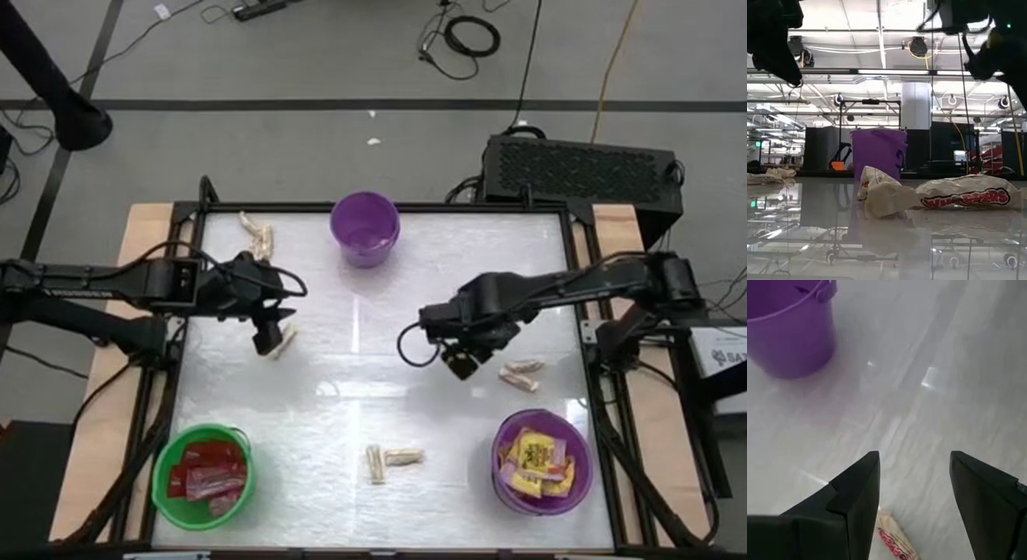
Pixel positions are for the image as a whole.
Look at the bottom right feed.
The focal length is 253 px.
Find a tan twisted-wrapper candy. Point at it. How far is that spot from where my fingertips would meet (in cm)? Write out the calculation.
Where the fingertips would meet: pixel (915, 466), depth ≈ 11.0 cm
Tan twisted-wrapper candy: pixel (894, 541), depth ≈ 24.2 cm
Forward = object depth - fingertip depth = 24.2 - 11.0 = 13.2 cm
Right of the fingertips ≈ -0.8 cm
Down from the fingertips ≈ 9.6 cm
Distance = √(forward² + right² + down²) = √(13.2² + (-0.8)² + 9.6²) = 16.3 cm
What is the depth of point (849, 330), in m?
0.351
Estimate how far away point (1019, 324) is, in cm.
35.3
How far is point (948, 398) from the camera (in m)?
0.311
